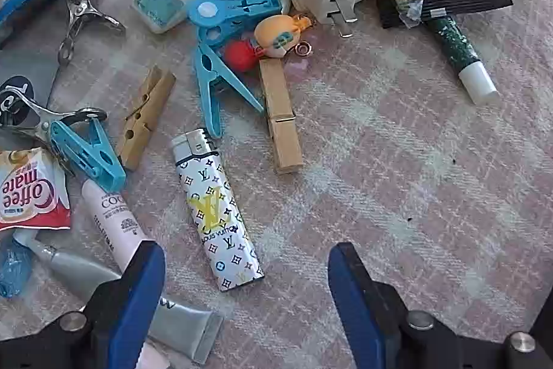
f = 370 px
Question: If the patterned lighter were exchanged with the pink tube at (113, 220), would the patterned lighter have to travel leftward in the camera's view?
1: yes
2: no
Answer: 1

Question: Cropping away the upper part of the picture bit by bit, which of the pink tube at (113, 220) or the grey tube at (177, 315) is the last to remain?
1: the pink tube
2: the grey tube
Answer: 2

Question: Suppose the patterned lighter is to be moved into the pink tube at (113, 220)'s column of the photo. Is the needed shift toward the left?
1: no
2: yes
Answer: 2

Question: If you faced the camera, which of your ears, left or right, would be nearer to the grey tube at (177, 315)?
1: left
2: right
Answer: 2

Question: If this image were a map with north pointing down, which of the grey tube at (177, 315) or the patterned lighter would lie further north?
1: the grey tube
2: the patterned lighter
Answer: 1

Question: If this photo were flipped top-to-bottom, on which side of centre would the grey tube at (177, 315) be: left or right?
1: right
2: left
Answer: 2

